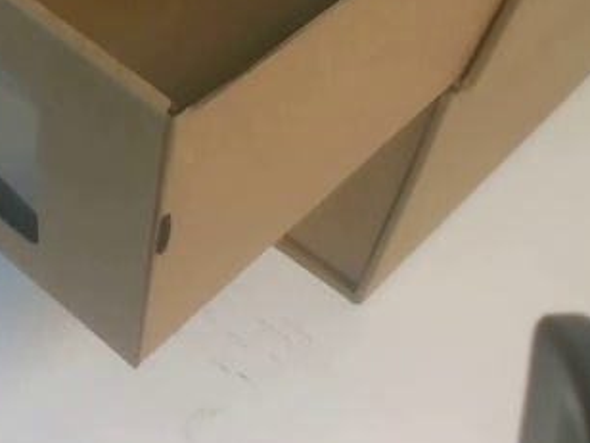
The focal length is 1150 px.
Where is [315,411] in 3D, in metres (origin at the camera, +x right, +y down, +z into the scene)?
(0.009, 0.088, 0.543)

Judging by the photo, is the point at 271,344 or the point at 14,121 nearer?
the point at 14,121

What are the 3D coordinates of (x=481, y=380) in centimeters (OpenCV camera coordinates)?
(9.0, 7.7, 58.2)

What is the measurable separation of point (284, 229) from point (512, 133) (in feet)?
0.905

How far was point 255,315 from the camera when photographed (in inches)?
22.59

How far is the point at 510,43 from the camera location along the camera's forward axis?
1.691 ft

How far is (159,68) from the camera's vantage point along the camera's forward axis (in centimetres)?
46.3

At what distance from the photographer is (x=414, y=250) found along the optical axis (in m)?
0.631

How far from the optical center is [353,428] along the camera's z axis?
0.542 metres

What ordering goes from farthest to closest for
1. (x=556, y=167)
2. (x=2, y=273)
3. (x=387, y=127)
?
(x=556, y=167) → (x=2, y=273) → (x=387, y=127)

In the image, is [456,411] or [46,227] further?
[456,411]

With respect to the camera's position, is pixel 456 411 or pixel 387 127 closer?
pixel 387 127

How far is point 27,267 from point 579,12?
0.341 m

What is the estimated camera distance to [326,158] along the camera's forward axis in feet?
1.353

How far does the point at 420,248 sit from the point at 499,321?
2.23 inches

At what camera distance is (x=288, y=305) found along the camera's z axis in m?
0.583

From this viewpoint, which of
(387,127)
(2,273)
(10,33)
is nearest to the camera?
(10,33)

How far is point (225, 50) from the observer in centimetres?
47.8

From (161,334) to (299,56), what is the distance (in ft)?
0.375

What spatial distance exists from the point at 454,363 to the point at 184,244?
0.267 meters

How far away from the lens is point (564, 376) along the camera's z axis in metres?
0.109

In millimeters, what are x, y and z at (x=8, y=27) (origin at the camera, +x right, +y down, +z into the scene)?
(-79, -54, 313)

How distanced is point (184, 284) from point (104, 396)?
16.3 cm
